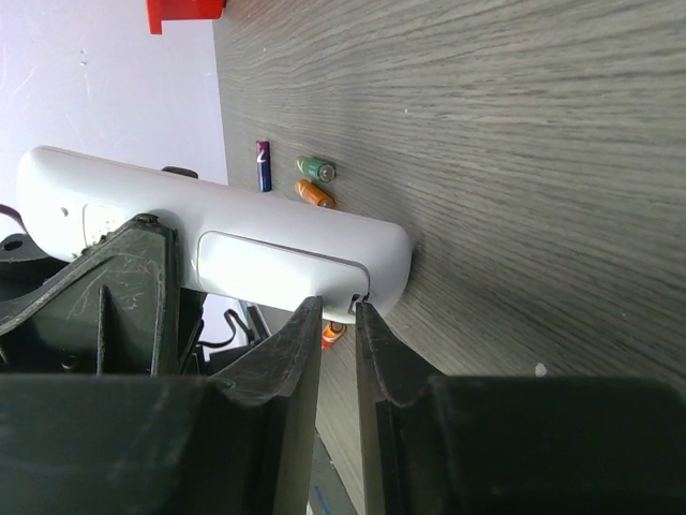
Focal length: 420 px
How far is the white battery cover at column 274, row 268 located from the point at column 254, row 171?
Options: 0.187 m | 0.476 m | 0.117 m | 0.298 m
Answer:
0.298 m
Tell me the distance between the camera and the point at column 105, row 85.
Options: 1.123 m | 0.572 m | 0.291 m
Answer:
0.572 m
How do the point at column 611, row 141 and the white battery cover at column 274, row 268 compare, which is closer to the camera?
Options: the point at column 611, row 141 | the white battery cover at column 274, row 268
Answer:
the point at column 611, row 141
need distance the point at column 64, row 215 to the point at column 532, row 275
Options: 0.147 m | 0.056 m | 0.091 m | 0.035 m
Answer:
0.147 m
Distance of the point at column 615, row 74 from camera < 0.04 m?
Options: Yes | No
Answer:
No
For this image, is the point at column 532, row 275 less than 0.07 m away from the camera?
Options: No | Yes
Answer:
No
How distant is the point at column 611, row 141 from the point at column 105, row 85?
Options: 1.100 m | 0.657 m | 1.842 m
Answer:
0.657 m
